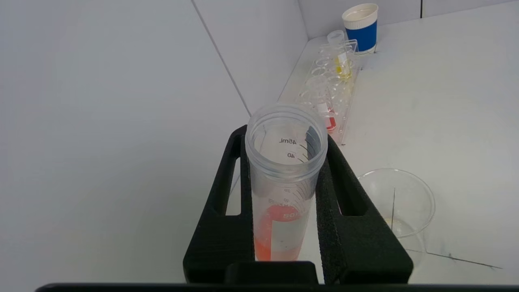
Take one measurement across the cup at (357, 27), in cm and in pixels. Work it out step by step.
Physical size: about 6.8 cm
Opposite edges: (345, 27), (376, 28)
Size in pixels = sqrt((376 - 345)^2 + (28 - 27)^2) = 31 px
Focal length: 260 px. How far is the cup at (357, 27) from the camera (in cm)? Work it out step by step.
Distance from the camera = focal length * physical size / size in pixels = 260 * 6.8 / 31 = 57.0 cm
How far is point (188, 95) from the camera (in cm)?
38.7
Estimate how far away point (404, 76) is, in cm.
52.5
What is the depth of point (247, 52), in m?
0.511
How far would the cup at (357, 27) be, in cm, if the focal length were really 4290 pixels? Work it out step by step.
Distance from the camera = focal length * physical size / size in pixels = 4290 * 6.8 / 31 = 941.0 cm
